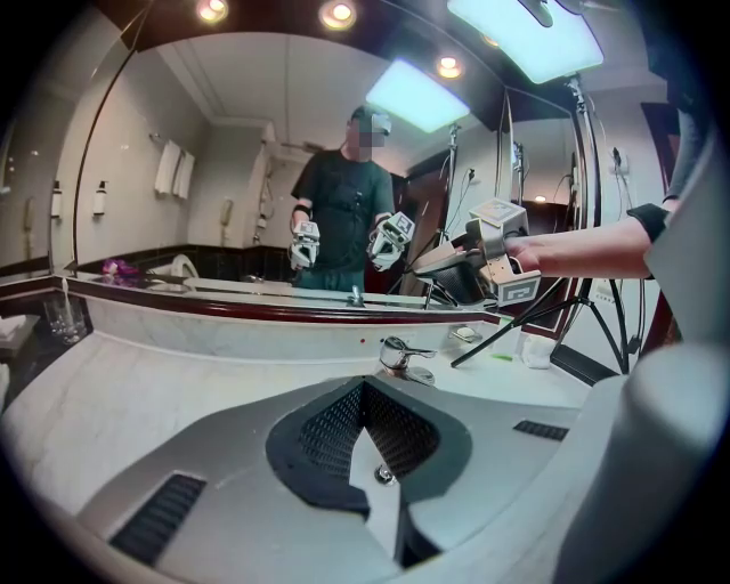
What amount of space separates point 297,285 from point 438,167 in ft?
5.418

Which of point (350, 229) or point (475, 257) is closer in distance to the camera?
point (475, 257)

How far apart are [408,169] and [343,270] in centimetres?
151.8

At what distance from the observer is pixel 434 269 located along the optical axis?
10.43 inches

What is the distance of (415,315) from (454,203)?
3.257ft

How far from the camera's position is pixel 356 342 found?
1.277ft

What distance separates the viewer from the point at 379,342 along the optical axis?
0.413 meters

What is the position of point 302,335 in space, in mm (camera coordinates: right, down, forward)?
(-123, 97, 339)

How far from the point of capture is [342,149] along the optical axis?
773 millimetres

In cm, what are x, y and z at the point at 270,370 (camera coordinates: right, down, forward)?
(-18.5, 16.5, 30.7)

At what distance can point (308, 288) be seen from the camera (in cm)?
92.1

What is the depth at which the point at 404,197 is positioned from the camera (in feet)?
6.003

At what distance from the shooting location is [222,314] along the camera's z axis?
0.887 feet

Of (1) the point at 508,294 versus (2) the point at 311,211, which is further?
(2) the point at 311,211

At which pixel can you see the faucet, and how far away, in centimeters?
(402, 359), 28.9 centimeters

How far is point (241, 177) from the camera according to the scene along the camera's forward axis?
120.0cm

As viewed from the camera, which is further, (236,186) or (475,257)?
(236,186)

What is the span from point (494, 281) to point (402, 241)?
0.338 meters
